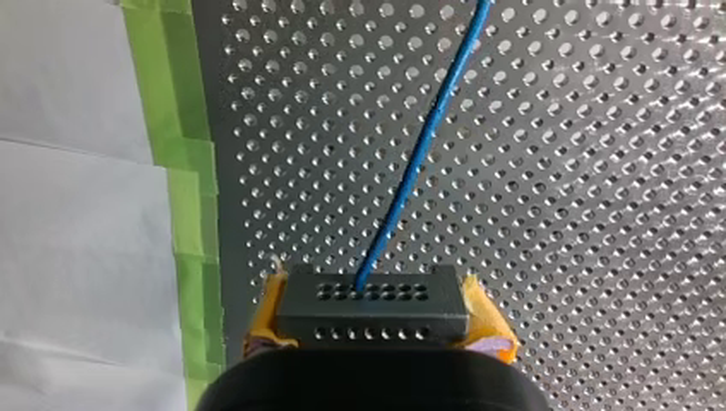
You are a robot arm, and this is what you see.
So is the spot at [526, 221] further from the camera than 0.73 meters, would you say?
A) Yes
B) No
B
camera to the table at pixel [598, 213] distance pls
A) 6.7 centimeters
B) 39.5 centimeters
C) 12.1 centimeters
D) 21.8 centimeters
B
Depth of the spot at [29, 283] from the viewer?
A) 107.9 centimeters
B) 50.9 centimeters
B
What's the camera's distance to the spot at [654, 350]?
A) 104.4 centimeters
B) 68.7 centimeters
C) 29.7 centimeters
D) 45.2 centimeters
D
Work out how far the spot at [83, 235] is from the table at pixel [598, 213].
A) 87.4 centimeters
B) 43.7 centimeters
B
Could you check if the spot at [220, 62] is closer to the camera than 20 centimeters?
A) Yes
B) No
B
